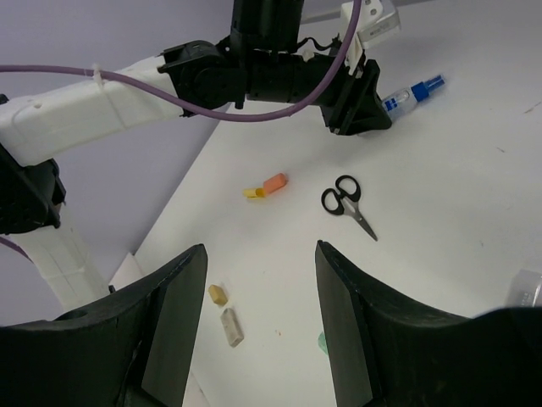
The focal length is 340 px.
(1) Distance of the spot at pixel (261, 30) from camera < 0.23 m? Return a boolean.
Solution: false
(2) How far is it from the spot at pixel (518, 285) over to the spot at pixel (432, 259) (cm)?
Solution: Around 7.7 cm, point to point.
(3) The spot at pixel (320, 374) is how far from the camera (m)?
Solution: I'd say 0.370 m.
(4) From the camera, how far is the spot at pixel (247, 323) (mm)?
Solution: Close to 476 mm.
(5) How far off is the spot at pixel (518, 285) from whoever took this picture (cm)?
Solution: It's about 28.7 cm away.
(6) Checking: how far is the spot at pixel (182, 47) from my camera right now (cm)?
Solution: The depth is 35.3 cm.
